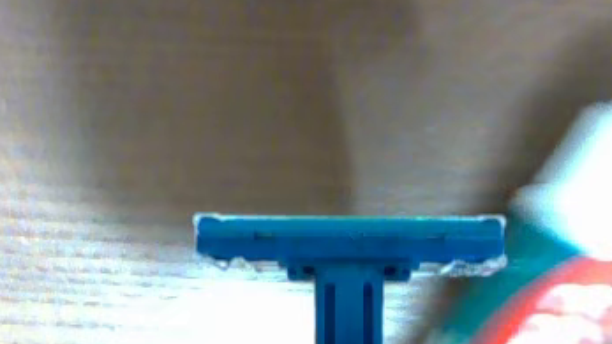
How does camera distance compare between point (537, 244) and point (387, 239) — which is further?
point (537, 244)

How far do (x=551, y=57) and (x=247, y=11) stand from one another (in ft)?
0.192

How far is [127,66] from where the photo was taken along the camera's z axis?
111mm

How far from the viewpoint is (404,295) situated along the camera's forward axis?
12.3 cm

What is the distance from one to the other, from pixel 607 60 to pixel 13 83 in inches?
4.48

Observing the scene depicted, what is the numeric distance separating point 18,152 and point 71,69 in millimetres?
20

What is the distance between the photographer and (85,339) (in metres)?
0.128

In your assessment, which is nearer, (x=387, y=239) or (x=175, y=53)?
(x=387, y=239)

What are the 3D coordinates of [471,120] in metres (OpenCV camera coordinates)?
(0.033, -0.010, 0.114)

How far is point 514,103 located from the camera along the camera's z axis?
0.371 ft

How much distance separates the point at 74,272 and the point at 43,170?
2.3 centimetres

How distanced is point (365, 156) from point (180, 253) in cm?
4.4

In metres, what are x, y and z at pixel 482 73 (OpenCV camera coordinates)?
(0.034, -0.019, 0.111)

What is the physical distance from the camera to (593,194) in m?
0.118

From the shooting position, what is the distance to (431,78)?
4.39 inches

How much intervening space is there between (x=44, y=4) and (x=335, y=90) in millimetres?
55

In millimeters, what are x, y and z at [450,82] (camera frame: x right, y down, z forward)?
(28, -17, 112)

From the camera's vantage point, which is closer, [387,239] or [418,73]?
[387,239]

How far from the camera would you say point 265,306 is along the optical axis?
0.413 ft

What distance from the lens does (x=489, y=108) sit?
113 mm

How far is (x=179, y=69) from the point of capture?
11.1 centimetres
